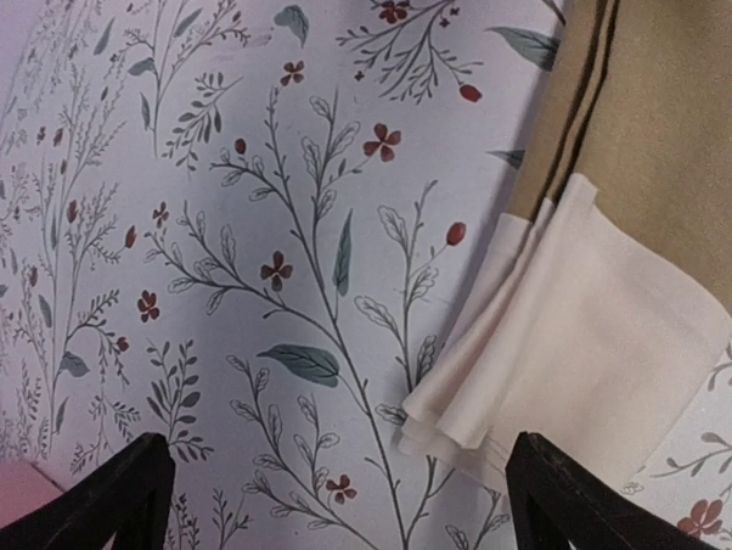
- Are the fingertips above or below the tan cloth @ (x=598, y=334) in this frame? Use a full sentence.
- In the frame, the fingertips are below the tan cloth @ (x=598, y=334).
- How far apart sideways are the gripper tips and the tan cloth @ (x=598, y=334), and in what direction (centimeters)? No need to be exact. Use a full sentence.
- To be in line with the tan cloth @ (x=598, y=334), the fingertips should slide 8 centimeters right.
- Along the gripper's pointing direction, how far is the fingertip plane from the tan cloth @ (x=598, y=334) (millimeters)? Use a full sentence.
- Along where the gripper points, the separation between its tips and the tan cloth @ (x=598, y=334) is 24 millimeters.
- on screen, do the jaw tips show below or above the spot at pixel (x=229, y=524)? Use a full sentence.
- In the photo, the jaw tips are above the spot at pixel (x=229, y=524).
